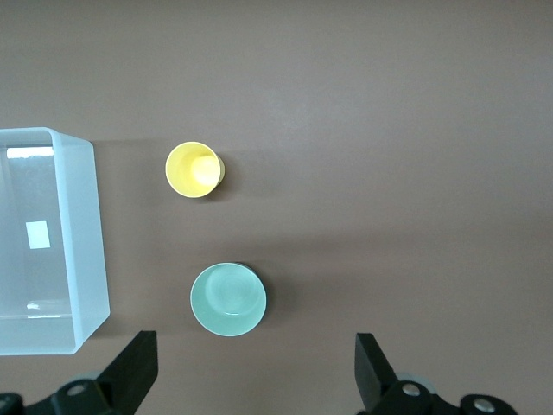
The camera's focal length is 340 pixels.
From the camera's perspective, if the gripper moves sideways to knock the cup aside, is the gripper side closest to the cup its right or left?
Answer: left
Would turning the camera left reduce the error in centring the cup?
Answer: yes
